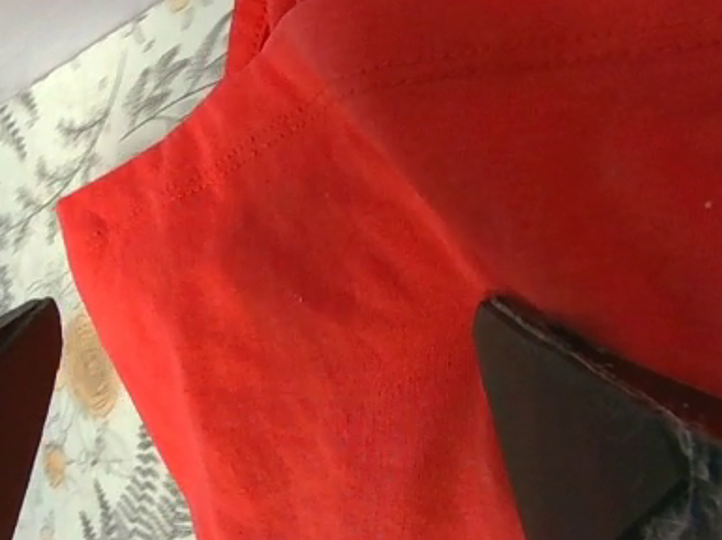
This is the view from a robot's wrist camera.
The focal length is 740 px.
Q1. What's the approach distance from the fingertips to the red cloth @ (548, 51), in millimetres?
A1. 23mm

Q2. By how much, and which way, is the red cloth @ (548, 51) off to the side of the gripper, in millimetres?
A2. Right: 49mm

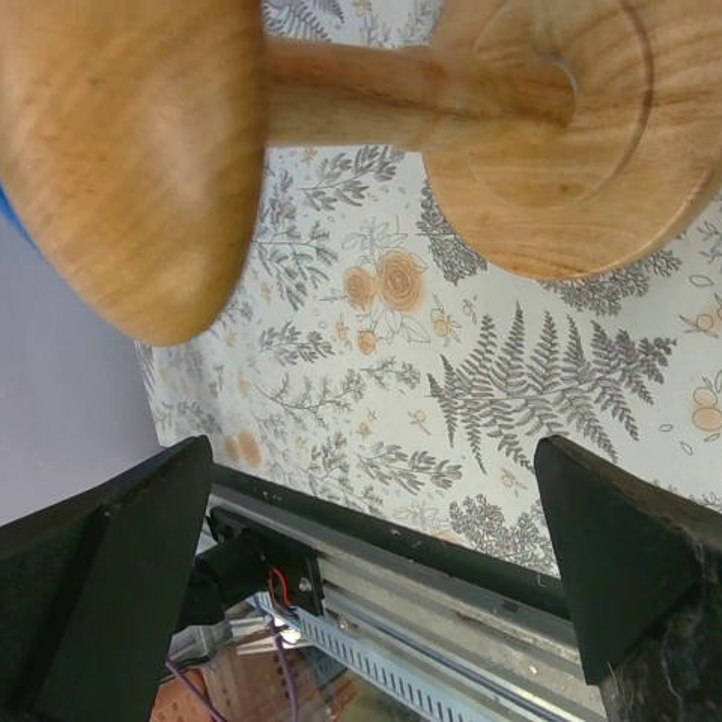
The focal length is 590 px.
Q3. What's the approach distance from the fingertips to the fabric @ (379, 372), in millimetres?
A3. 183mm

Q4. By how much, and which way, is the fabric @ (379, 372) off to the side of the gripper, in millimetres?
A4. Right: 2mm

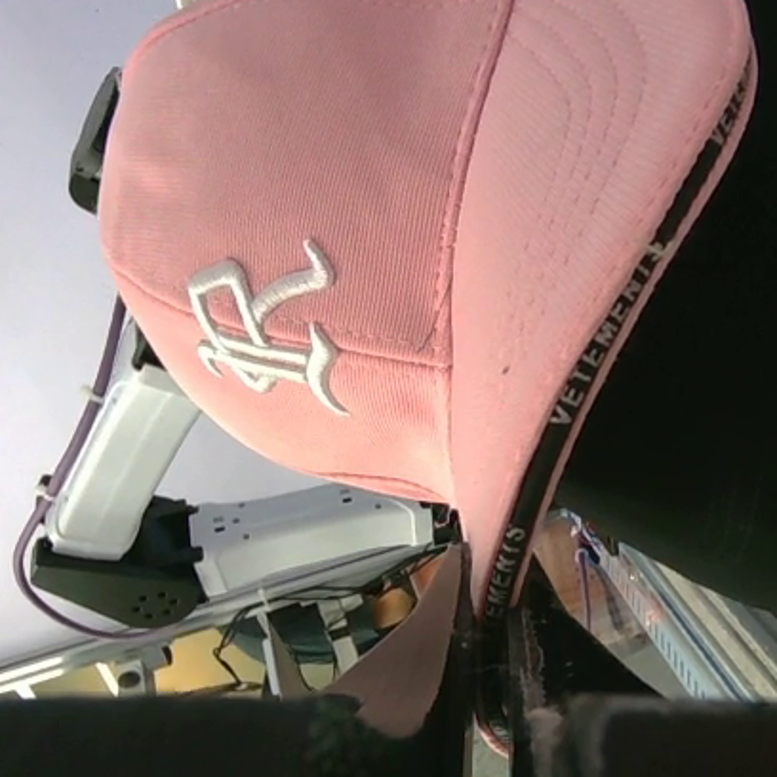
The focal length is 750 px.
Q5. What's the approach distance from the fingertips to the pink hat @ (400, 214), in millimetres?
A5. 56mm

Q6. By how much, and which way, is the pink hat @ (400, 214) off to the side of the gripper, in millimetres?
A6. Left: 21mm

